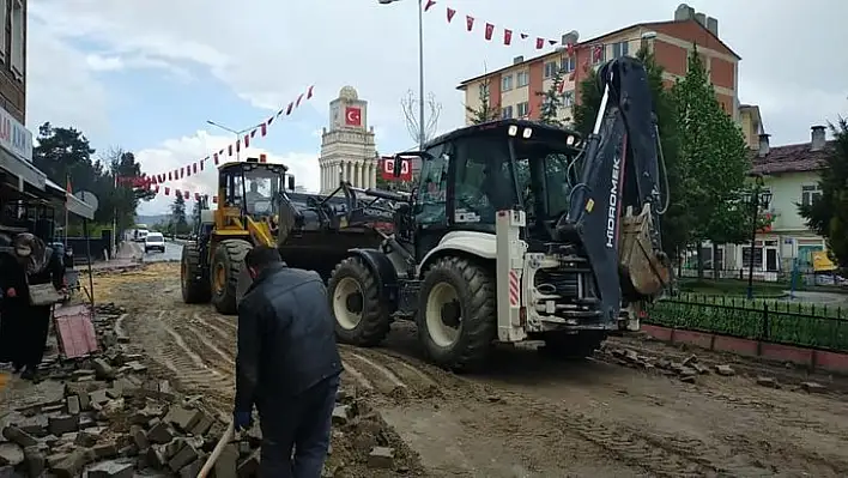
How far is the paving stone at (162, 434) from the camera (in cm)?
540.2
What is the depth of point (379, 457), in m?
5.414
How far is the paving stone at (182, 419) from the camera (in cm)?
565.2
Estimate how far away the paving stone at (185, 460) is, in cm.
493.8
